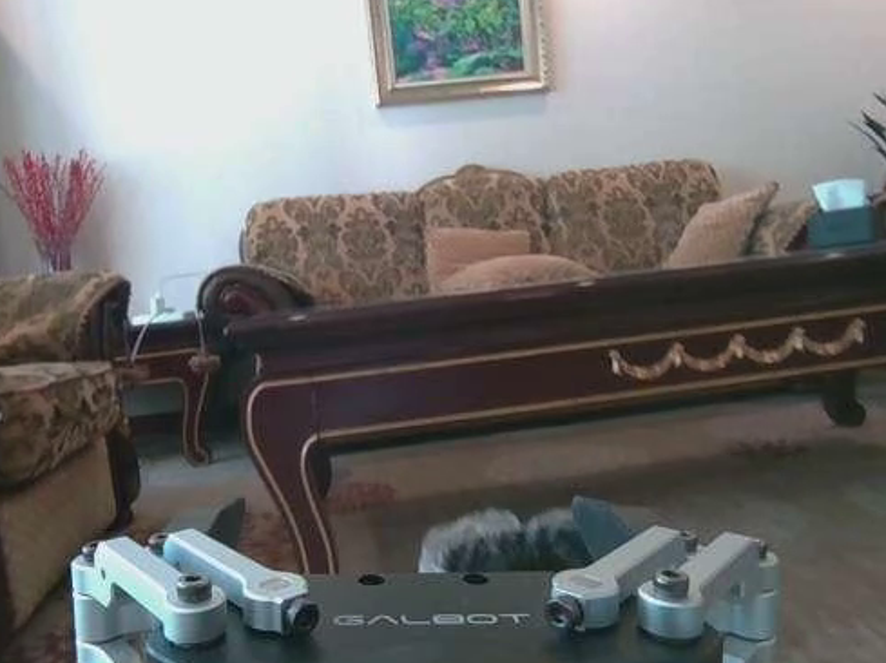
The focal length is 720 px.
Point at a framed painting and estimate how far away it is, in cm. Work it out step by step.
Position in the image: (459, 22)
Edge pixels: (372, 31), (543, 16)
Apparent size = sqrt((543 - 372)^2 + (31 - 16)^2) = 172 px
True size: about 80.2 cm
Depth = focal length * true size / apparent size = 720 * 80.2 / 172 = 335.7 cm
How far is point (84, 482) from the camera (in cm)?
156.4
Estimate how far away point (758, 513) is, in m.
1.45
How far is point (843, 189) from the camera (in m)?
1.59
